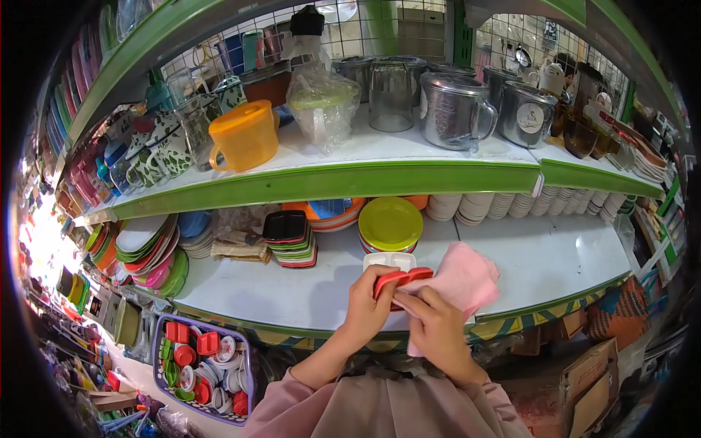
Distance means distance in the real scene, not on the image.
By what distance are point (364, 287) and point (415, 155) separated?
17.8cm

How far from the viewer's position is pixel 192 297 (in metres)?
0.526

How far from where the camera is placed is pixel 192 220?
1.639ft

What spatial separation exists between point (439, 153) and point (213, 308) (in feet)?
2.196

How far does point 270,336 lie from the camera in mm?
559

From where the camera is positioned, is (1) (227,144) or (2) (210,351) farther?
(2) (210,351)

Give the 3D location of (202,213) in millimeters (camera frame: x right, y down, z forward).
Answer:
(-441, -20, 517)

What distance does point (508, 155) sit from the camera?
0.793ft

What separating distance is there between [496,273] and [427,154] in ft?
0.889

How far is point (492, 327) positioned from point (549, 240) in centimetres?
34.5

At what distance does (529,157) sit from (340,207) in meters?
0.496

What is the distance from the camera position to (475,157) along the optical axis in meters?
0.239

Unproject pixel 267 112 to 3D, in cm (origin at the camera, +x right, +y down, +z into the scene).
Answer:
(-11.1, -13.1, 23.4)

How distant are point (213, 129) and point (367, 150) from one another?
0.641 ft

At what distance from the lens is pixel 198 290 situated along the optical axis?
54.4cm

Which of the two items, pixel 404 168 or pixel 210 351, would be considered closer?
pixel 404 168

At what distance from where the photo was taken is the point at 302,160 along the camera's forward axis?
0.851 feet

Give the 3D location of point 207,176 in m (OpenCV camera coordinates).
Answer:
(-0.224, -0.066, 0.273)

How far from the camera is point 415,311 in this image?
27.1 cm

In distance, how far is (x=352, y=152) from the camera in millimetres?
261
